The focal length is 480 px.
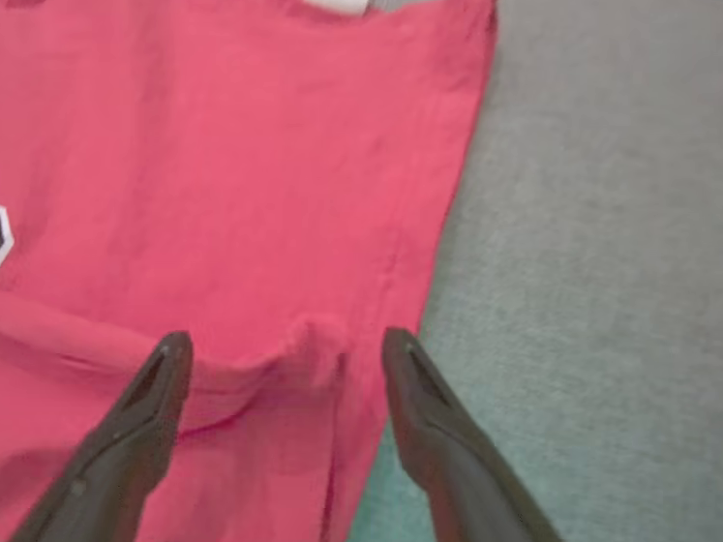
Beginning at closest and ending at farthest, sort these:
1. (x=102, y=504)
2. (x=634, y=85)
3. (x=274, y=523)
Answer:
(x=102, y=504) < (x=274, y=523) < (x=634, y=85)

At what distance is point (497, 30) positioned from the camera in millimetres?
193

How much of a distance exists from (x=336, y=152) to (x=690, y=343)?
4.93 inches

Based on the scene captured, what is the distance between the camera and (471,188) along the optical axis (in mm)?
173

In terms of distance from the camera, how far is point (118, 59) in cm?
19.0

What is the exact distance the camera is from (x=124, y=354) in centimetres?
12.3

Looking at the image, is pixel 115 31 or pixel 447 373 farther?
pixel 115 31

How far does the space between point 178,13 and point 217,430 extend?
18.1 cm

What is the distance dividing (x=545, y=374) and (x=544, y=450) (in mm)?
22

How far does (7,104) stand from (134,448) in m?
0.18

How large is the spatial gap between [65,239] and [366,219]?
0.10 m

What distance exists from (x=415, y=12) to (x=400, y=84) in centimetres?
3.5

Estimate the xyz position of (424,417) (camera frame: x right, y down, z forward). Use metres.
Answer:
(0.011, 0.026, 0.085)

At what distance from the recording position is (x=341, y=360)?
0.438 ft

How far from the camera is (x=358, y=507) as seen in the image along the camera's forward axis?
5.08 inches

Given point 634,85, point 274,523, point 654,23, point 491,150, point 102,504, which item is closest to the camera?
point 102,504

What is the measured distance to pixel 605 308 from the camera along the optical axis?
158 mm

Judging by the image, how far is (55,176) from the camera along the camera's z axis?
0.530ft

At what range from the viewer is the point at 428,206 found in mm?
162

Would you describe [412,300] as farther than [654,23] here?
No

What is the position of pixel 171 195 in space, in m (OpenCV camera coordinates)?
(-0.066, -0.027, 0.160)

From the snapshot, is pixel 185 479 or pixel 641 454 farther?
pixel 641 454

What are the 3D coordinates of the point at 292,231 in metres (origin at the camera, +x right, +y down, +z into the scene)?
(-0.023, -0.013, 0.159)
